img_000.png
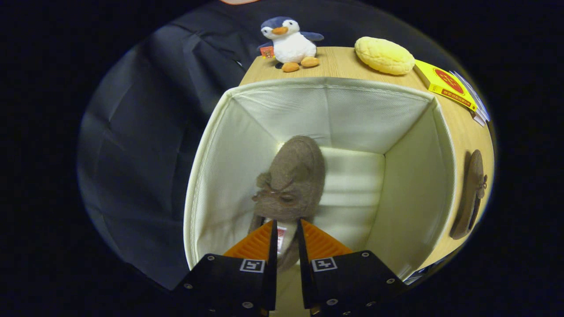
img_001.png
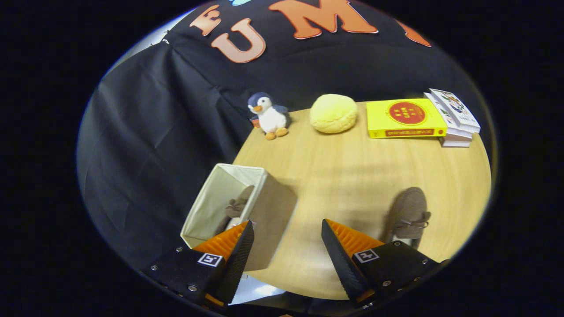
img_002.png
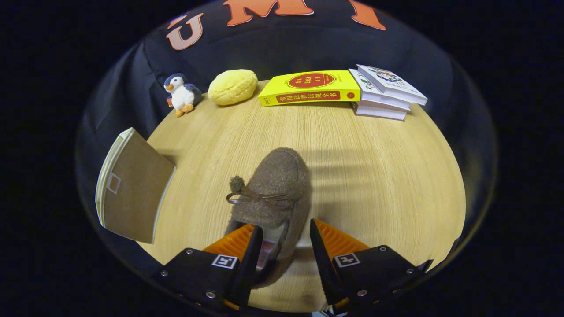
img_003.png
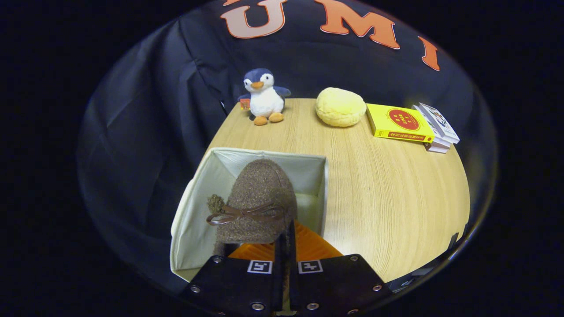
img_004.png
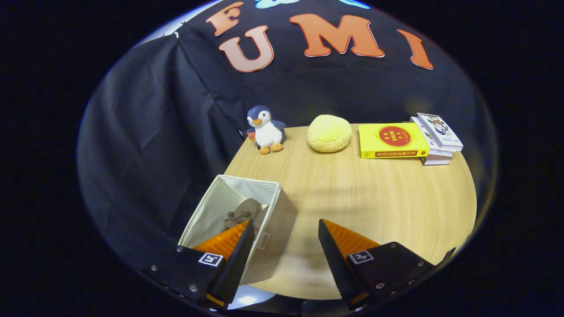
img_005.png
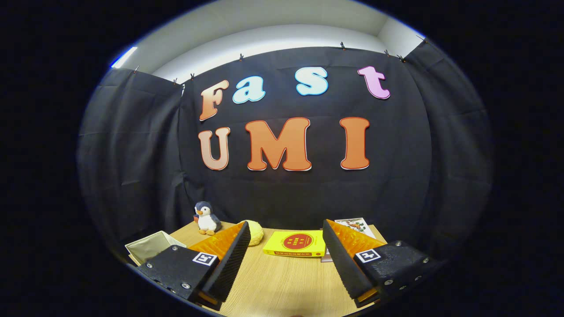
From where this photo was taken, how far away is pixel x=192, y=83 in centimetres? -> 93.0 cm
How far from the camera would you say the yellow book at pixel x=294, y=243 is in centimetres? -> 51.7 cm
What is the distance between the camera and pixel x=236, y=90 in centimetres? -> 80.2 cm
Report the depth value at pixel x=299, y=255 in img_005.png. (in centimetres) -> 45.5 cm
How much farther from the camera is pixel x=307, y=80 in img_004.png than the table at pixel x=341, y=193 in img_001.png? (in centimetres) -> 21.9 cm
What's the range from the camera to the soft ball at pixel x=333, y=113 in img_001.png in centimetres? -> 39.6 cm
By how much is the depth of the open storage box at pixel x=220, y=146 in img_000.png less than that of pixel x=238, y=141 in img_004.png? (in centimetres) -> 90.5 cm
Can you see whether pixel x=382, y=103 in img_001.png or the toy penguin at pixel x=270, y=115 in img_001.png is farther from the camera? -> the toy penguin at pixel x=270, y=115 in img_001.png
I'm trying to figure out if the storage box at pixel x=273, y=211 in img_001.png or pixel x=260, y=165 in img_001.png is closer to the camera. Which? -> the storage box at pixel x=273, y=211 in img_001.png
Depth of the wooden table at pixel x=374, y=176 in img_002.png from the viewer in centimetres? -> 20.7 cm
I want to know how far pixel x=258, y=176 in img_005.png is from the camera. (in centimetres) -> 80.8 cm
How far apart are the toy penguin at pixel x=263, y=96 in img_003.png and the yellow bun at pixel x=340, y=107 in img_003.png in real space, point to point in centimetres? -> 25.2 cm
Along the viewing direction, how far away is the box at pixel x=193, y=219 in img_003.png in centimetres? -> 18.6 cm
